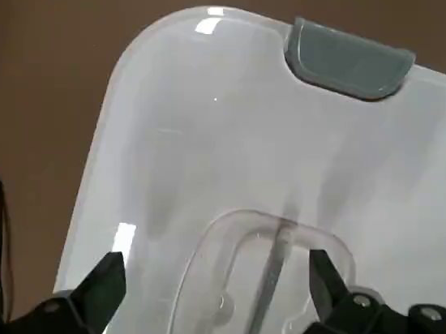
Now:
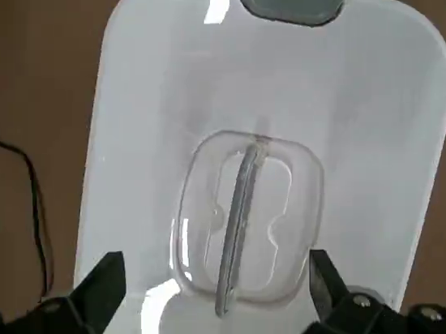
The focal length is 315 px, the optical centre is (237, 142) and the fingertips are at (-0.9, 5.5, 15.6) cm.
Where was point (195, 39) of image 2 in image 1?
[222, 97]
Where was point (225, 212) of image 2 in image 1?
[235, 303]
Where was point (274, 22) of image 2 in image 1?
[321, 90]
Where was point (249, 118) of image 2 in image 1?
[276, 198]
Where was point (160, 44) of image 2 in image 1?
[178, 97]
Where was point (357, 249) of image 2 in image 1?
out of view
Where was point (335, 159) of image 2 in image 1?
[371, 255]
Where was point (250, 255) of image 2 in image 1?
out of view
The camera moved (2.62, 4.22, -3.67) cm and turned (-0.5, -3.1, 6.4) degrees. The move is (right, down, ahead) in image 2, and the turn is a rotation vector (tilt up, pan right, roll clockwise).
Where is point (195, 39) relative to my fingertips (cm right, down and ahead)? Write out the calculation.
Same point in image 1: (222, 97)
Lens distortion: small
With the camera's turn undone = (222, 97) rotated by (0.5, 3.1, -6.4) degrees = (234, 95)
Parallax in y = 95 - 39 = 56 px
Pixels from centre = 95 - 142 = -47 px
Depth = (focal length × move down - pixels from centre × move ahead) / parallax = (315 × 4.22 - (-47) × (-3.67)) / 56 = (1329.3 - 172.49) / 56 = 1156.81 / 56 = 20.7 cm
Right of the camera = (x - centre x) × depth / focal length = (195 - 237) × 20.7 / 315 = -2.8 cm
Down from the camera = (y - centre y) × depth / focal length = (39 - 142) × 20.7 / 315 = -6.8 cm
Offset = (right, down, depth) - fingertips = (-2.8, -6.8, 20.7) - (-0.9, 5.5, 15.6) = (-1.9, -12.3, 5.1) cm
Would closing now pinch that exact spot? no
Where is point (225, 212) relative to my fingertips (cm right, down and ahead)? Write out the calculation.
Same point in image 1: (235, 303)
Lens distortion: small
With the camera's turn undone = (235, 303) rotated by (0.5, 3.1, -6.4) degrees = (270, 298)
Parallax in y = 298 - 212 = 86 px
Pixels from centre = 298 - 142 = 156 px
Depth = (focal length × move down - pixels from centre × move ahead) / parallax = (315 × 4.22 - 156 × (-3.67)) / 86 = (1329.3 - (-572.52)) / 86 = 1901.82 / 86 = 22.1 cm
Right of the camera = (x - centre x) × depth / focal length = (225 - 237) × 22.1 / 315 = -0.8 cm
Down from the camera = (y - centre y) × depth / focal length = (212 - 142) × 22.1 / 315 = 4.9 cm
Offset = (right, down, depth) - fingertips = (-0.8, 4.9, 22.1) - (-0.9, 5.5, 15.6) = (0.1, -0.6, 6.5) cm
Would closing now pinch that exact spot? no
